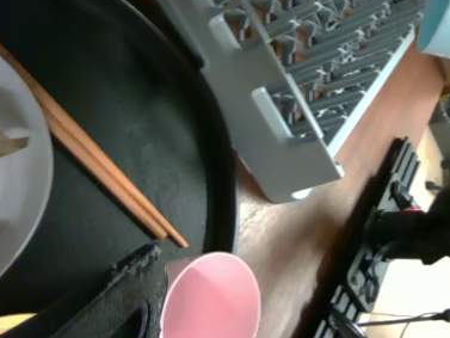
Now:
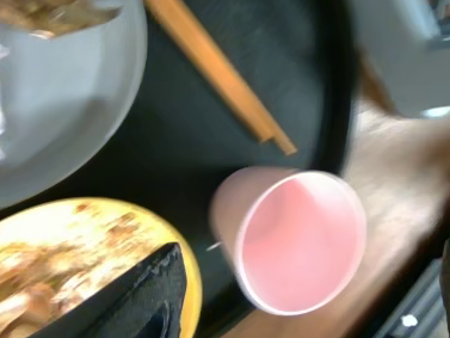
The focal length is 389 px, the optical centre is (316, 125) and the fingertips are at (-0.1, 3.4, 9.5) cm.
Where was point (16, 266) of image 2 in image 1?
out of view
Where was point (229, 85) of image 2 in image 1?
[126, 193]
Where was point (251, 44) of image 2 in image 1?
[142, 157]
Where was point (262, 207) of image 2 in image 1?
[171, 299]
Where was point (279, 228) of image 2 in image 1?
[185, 318]
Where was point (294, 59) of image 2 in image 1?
[180, 165]
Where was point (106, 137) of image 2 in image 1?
[17, 254]
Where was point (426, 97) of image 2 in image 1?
[291, 182]
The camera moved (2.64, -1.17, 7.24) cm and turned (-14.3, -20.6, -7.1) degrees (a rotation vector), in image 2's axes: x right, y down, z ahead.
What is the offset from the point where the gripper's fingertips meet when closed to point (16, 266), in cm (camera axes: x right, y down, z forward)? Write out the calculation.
Match in image 1: out of view, so can't triangulate
Depth ≈ 20.3 cm
Right of the camera ≈ -15.9 cm
Down from the camera ≈ 7.5 cm
From the fingertips = (right, down, depth) − fingertips = (-15.9, 7.5, 20.3) − (-0.1, 3.4, 9.5) = (-15.8, 4.1, 10.8) cm
Between the fingers? no
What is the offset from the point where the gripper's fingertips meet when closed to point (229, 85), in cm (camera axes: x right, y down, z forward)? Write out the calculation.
Match in image 1: (126, 193)
Lens distortion: small
With the camera's turn undone = (126, 193) rotated by (14.3, 20.6, 7.1) degrees = (280, 79)
Shift in x = 280 − 229 = 51 px
Pixels from centre = 280 − 316 = -36 px
Depth = (focal length × move right − pixels from centre × move ahead) ÷ shift = (389 × 2.64 − (-36) × 7.24) ÷ 51 = (1026.96 − (-260.64)) ÷ 51 = 1287.6 ÷ 51 = 25.2 cm
Right of the camera = (x − centre x) × depth ÷ focal length = (229 − 316) × 25.2 ÷ 389 = -5.6 cm
Down from the camera = (y − centre y) × depth ÷ focal length = (85 − 125) × 25.2 ÷ 389 = -2.6 cm
From the fingertips = (right, down, depth) − fingertips = (-5.6, -2.6, 25.2) − (-0.1, 3.4, 9.5) = (-5.5, -6.0, 15.7) cm
Between the fingers? no
